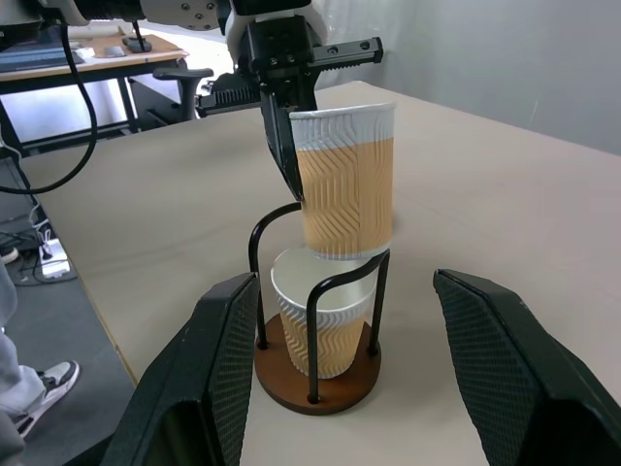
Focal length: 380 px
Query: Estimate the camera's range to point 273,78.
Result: 9.2 inches
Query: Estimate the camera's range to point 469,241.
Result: 17.5 inches
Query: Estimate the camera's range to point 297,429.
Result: 10.5 inches
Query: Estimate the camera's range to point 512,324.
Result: 2.8 inches
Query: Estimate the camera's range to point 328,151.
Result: 7.9 inches
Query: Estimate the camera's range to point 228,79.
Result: 10.0 inches
